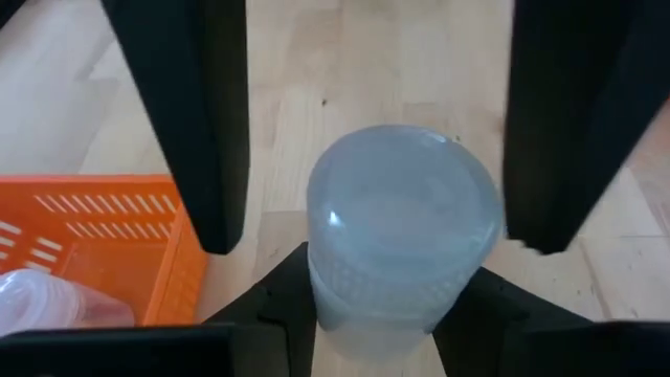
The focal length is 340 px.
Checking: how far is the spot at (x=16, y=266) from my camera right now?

about 18.0 centimeters

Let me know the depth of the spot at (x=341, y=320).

about 7.8 centimeters

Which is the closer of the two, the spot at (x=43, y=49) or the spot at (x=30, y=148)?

the spot at (x=30, y=148)

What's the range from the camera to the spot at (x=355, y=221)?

about 6.1 centimeters

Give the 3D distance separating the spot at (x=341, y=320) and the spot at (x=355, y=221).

about 3.0 centimeters

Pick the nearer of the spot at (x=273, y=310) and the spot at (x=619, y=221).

the spot at (x=273, y=310)

